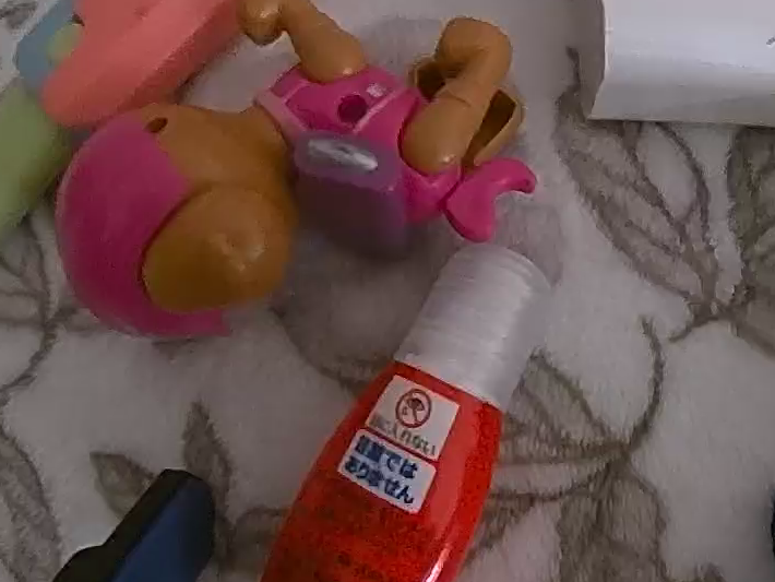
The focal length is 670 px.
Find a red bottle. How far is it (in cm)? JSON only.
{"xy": [367, 553], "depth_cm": 8.9}
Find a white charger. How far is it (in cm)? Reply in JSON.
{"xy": [701, 21], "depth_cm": 10.2}
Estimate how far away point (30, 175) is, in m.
0.11
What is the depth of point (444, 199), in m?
0.10
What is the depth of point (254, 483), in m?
0.11
